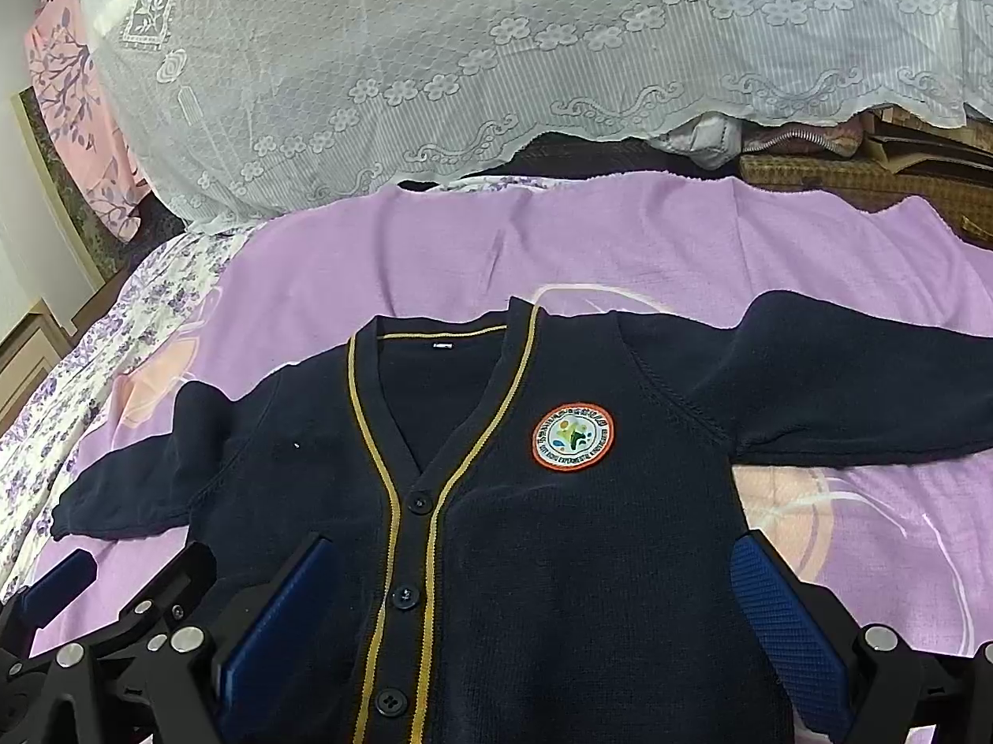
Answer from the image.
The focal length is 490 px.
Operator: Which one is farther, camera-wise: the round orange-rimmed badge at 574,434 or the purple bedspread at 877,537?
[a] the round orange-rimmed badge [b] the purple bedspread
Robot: a
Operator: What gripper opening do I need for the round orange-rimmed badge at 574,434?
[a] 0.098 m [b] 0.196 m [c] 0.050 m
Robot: c
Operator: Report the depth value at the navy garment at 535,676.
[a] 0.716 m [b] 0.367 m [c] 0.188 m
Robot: c
